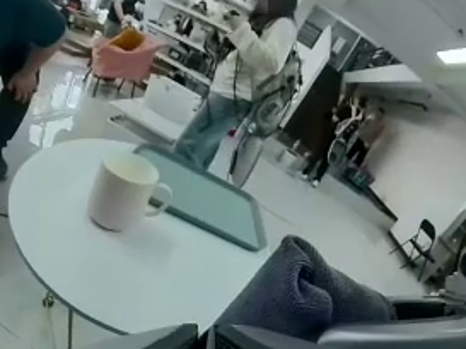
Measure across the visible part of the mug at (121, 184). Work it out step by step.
Real span ≈ 9.5 cm
Endpoints: (109, 158), (138, 220)
Span in the image = sqrt((138 - 109)^2 + (220 - 158)^2) = 68 px
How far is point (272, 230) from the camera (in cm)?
221.7
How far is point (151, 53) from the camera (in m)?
2.63
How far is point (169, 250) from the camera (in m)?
0.38
